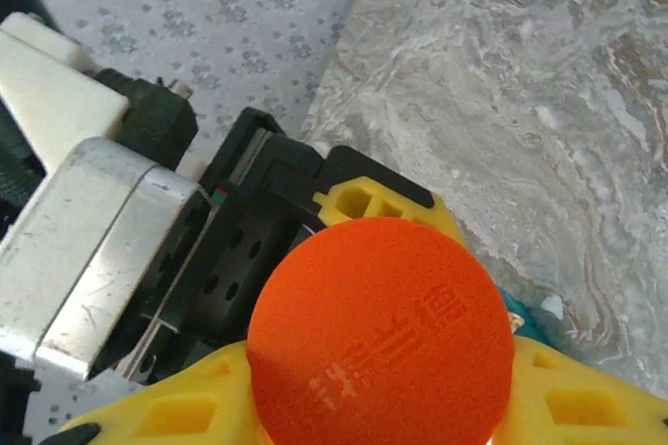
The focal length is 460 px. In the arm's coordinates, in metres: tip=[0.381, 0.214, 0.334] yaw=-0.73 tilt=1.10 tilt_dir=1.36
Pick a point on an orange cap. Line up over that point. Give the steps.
Orange cap: pixel (381, 346)
Where the gripper would land: (379, 370)
Error right in the image ≈ 0.014 m
Error up in the image ≈ 0.002 m
Image right, in the arm's axes = (cos(yaw), sin(yaw)) = (cos(-0.73), sin(-0.73)) = (0.745, -0.667)
Image up, in the arm's axes = (-sin(yaw), cos(yaw)) = (0.667, 0.745)
Move = error right × image right + error up × image up = 0.014 × (0.745, -0.667) + 0.002 × (0.667, 0.745) = (0.012, -0.008) m
New position = tip + move = (0.381, 0.214) + (0.012, -0.008) = (0.393, 0.206) m
Length of the move = √(0.012² + (-0.008)²) = 0.014 m
Lined up before moving (within 0.02 m)? 0.014 < 0.02, so yes
